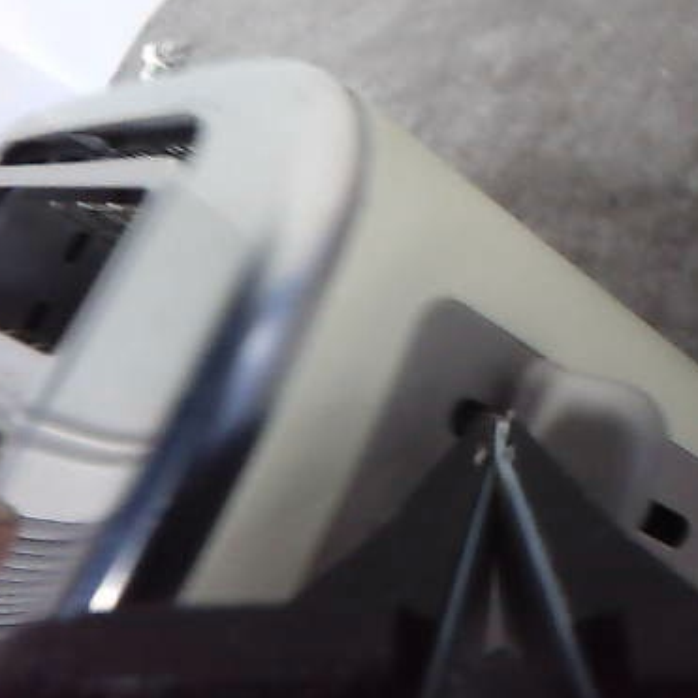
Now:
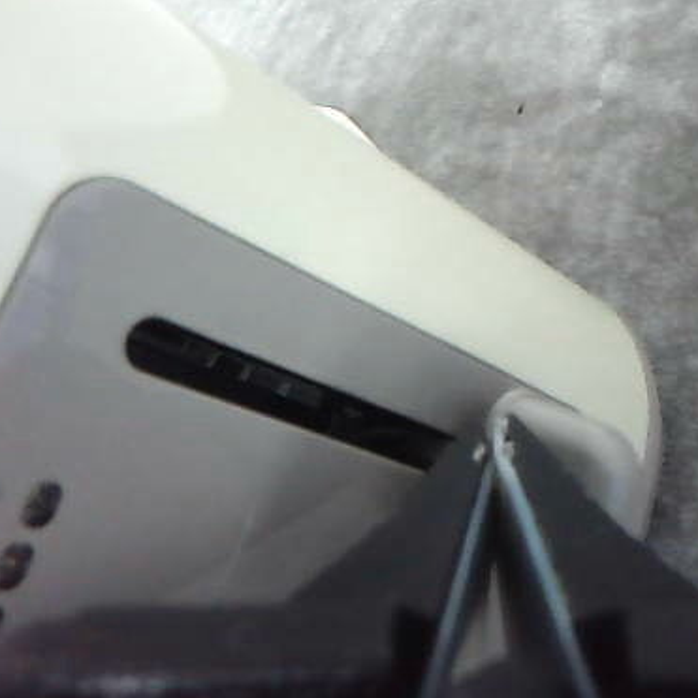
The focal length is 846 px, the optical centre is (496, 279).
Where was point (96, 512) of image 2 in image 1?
hidden
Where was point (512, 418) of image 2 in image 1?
on the gripper
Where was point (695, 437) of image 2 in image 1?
out of view
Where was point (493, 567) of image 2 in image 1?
on the gripper
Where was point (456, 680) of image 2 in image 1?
on the gripper
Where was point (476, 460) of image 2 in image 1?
on the gripper
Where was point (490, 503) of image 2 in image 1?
on the gripper
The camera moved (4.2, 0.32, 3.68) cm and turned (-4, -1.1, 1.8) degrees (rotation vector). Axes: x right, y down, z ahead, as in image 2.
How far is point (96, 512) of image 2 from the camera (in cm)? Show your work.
Match in image 1: hidden, so can't triangulate
Depth by eye ≈ 10.3 cm
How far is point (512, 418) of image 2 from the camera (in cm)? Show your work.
Match in image 1: it moves with the camera, so can't triangulate
Depth by eye ≈ 13.1 cm
